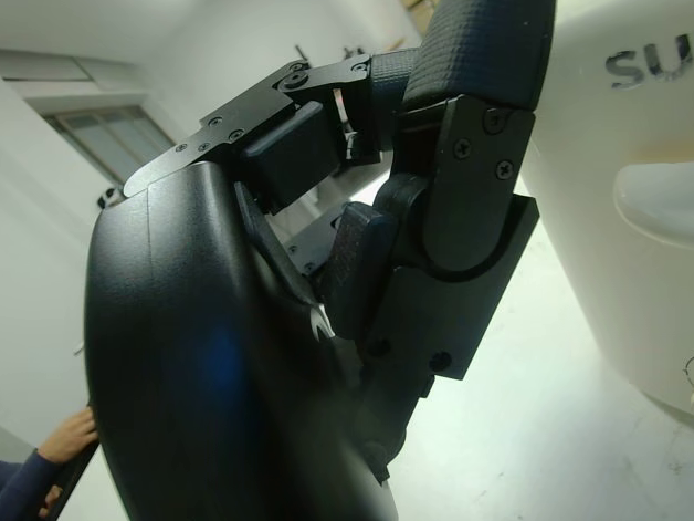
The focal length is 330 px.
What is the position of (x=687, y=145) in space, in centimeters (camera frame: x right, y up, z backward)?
(6.9, 2.3, -6.6)

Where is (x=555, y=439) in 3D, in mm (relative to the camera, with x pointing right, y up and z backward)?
(100, -86, -162)

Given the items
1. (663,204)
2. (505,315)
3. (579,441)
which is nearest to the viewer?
(663,204)

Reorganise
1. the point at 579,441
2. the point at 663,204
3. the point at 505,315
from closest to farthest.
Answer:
the point at 663,204, the point at 579,441, the point at 505,315

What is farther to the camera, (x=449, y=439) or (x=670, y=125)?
(x=449, y=439)

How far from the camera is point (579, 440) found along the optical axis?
156 mm

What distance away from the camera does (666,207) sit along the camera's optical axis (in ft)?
0.211

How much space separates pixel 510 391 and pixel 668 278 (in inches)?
4.83

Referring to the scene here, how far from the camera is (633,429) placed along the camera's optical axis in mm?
145

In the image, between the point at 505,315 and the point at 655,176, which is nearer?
the point at 655,176

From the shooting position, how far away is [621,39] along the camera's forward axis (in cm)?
6.3

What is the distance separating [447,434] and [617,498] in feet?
0.272

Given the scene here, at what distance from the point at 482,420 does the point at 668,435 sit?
0.081 metres

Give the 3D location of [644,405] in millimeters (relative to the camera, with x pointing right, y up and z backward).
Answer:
(132, -64, -148)

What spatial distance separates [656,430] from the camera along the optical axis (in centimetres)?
13.9

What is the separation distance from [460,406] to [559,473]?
2.39 inches

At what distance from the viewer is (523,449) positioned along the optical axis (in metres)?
0.168

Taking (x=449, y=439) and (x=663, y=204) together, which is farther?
(x=449, y=439)

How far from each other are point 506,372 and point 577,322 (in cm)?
5.0

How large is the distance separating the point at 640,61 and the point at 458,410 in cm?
19.3

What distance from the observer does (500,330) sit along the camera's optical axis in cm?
22.7

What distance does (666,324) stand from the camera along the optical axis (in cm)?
10.5

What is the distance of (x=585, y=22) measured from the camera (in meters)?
0.066
